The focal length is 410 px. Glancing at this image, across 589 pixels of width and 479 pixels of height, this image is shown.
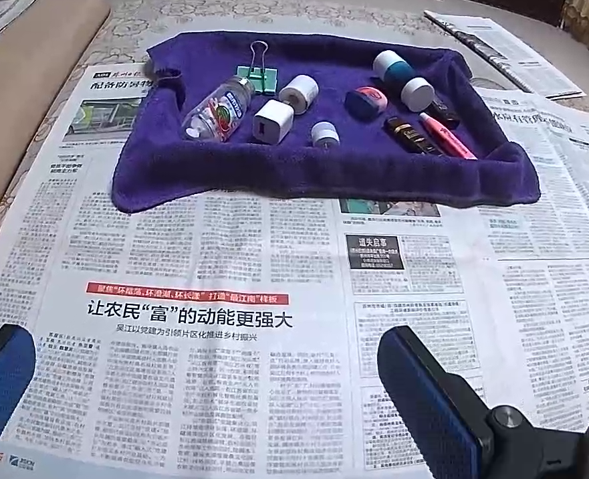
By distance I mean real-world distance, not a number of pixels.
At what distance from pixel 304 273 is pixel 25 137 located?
28.9cm

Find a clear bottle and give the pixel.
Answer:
[218, 112]

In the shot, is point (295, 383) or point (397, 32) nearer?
point (295, 383)

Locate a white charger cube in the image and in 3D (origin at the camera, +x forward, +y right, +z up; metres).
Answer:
(272, 123), at (0.339, -0.017, 0.098)

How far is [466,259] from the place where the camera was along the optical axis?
0.310 m

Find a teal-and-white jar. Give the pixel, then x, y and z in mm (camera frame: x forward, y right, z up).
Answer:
(391, 66), at (415, 113, 184)

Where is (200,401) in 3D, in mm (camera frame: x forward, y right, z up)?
(221, -51, -94)

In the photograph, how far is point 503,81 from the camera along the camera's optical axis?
1.718ft

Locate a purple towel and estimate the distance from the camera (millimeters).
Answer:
(281,168), 307 millimeters

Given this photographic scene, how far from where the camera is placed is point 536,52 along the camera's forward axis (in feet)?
2.072

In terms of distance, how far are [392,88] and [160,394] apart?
376 mm

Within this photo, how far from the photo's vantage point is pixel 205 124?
323mm

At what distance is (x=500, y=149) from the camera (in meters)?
0.355

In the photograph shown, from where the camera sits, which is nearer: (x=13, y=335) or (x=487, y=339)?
(x=13, y=335)

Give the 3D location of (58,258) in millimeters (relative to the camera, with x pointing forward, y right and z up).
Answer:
(261, -168, -16)

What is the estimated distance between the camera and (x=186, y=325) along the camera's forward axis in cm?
24.8

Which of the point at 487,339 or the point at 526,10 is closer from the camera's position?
the point at 487,339

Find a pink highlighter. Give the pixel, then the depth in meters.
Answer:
(448,138), 0.378 meters

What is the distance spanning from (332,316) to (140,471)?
0.152 metres

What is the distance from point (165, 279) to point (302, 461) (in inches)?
5.80

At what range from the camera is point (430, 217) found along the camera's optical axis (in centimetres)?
33.3

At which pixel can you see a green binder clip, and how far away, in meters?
(262, 75), 0.396 meters

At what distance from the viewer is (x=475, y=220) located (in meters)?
0.337
